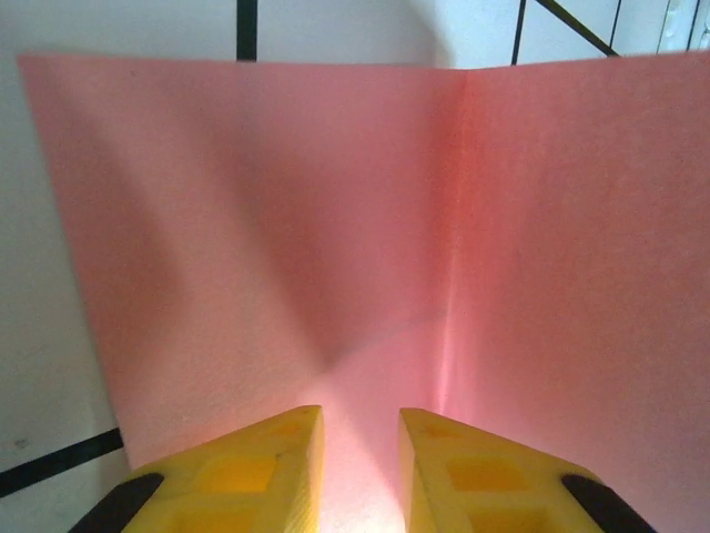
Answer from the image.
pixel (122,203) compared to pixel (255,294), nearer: Pixel (122,203).
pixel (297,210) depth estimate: 87 mm.
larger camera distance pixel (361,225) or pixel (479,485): Pixel (361,225).
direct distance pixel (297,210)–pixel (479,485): 59 mm.
